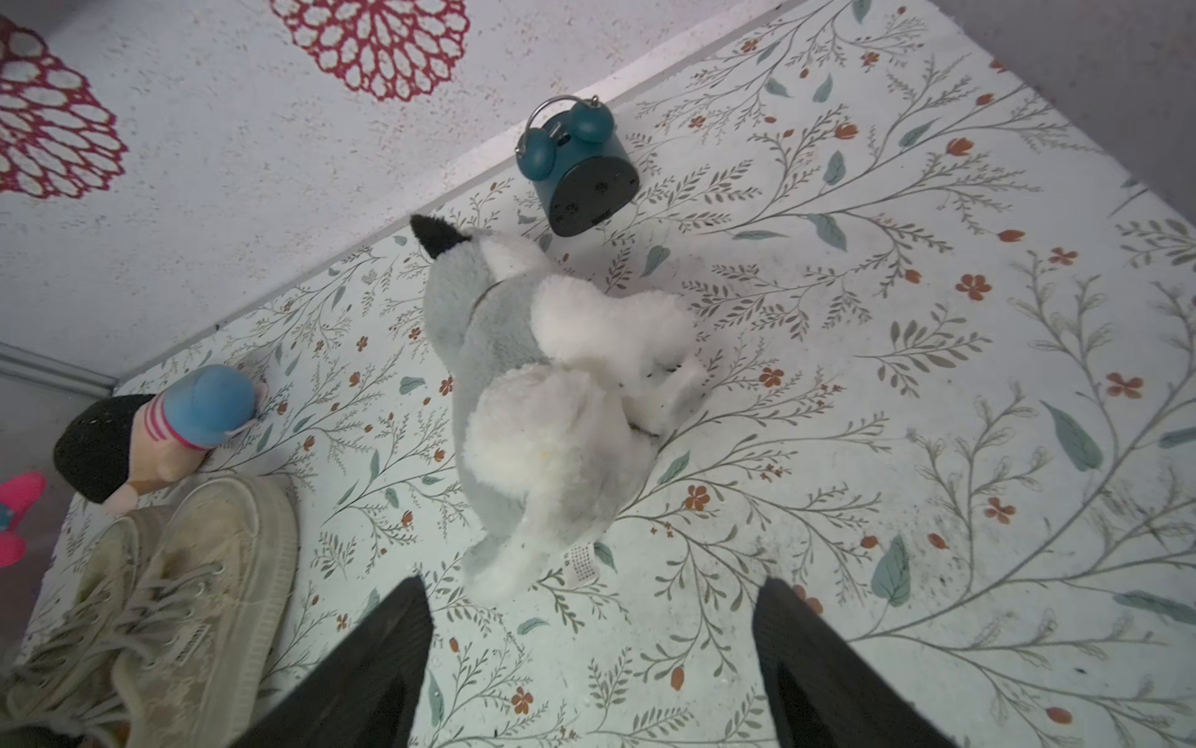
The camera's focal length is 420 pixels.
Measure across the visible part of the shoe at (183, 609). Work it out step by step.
Actual size: about 12.3 cm
Opposite edges: (132, 593), (274, 637)
Apparent size = sqrt((274 - 132)^2 + (637 - 593)^2) = 149 px
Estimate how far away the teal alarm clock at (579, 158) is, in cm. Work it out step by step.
Actual size: about 7.5 cm
Opposite edges: (532, 182), (617, 139)
Apparent size = sqrt((617 - 532)^2 + (182 - 139)^2) = 95 px
Depth = focal length * actual size / apparent size = 420 * 7.5 / 95 = 33.2 cm
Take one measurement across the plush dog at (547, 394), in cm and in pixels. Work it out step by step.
Actual size: about 15.4 cm
Opposite edges: (453, 409), (705, 369)
Apparent size = sqrt((705 - 453)^2 + (409 - 369)^2) = 255 px
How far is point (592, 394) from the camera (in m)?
0.19
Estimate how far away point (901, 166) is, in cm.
30.2
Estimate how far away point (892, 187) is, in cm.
29.9
